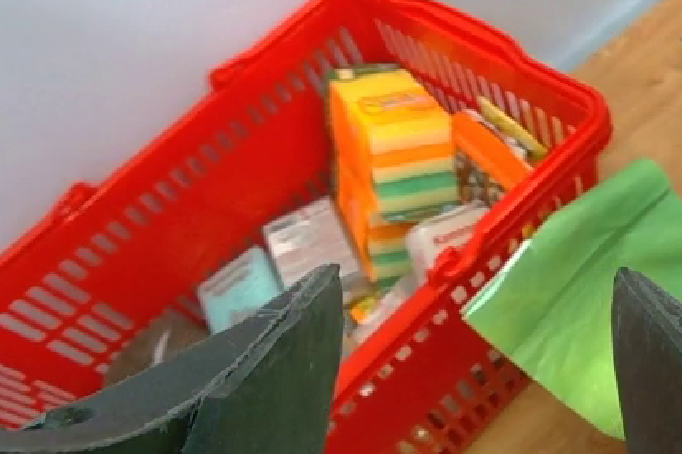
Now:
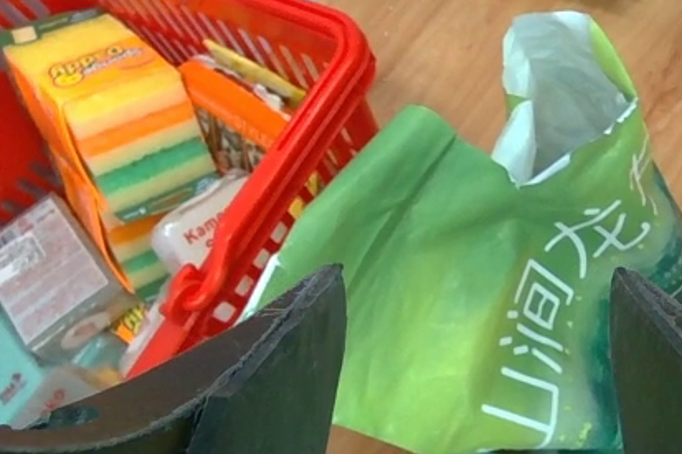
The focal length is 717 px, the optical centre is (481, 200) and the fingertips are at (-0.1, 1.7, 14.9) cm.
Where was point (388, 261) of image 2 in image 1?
[600, 271]
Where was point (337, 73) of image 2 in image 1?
[585, 132]
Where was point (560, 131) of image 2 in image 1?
out of view
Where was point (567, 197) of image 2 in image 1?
out of view
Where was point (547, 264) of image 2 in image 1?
out of view
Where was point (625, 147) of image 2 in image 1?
out of view
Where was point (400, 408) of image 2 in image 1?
[586, 385]
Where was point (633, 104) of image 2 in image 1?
out of view
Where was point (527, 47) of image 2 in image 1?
out of view
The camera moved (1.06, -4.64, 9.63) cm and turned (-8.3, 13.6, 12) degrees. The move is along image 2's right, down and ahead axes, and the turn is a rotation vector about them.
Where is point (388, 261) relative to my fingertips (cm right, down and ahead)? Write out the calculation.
Same point in image 1: (600, 271)
Lens distortion: small
Corrected for the turn = (600, 271) rotated by (8.3, -13.6, -12) degrees = (431, 159)
Parallax in y = 159 - 261 = -102 px
Pixels from centre = 159 - 200 = -41 px
Depth = (focal length · move down - pixels from centre · move ahead) / parallax = (717 · (-4.64) - (-41) · 9.63) / (-102) = (-3326.88 - (-394.83)) / (-102) = -2932.05 / (-102) = 28.7 cm
Right of the camera = (x - centre x) · depth / focal length = (388 - 481) · 28.7 / 717 = -3.7 cm
Down from the camera = (y - centre y) · depth / focal length = (261 - 200) · 28.7 / 717 = 2.4 cm
From the fingertips = (right, down, depth) - fingertips = (-3.7, 2.4, 28.7) - (-0.1, 1.7, 14.9) = (-3.6, 0.7, 13.8) cm
Between the fingers? no
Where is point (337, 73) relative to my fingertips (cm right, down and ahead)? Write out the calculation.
Same point in image 1: (585, 132)
Lens distortion: small
Corrected for the turn = (585, 132) rotated by (8.3, -13.6, -12) degrees = (387, 23)
Parallax in x = 387 - 337 = 50 px
Pixels from centre = 387 - 481 = -94 px
Depth = (focal length · move right - pixels from centre · move ahead) / parallax = (717 · 1.06 - (-94) · 9.63) / 50 = (760.02 - (-905.22)) / 50 = 1665.24 / 50 = 33.3 cm
Right of the camera = (x - centre x) · depth / focal length = (337 - 481) · 33.3 / 717 = -6.7 cm
Down from the camera = (y - centre y) · depth / focal length = (73 - 200) · 33.3 / 717 = -5.9 cm
From the fingertips = (right, down, depth) - fingertips = (-6.7, -5.9, 33.3) - (-0.1, 1.7, 14.9) = (-6.6, -7.6, 18.4) cm
Between the fingers? no
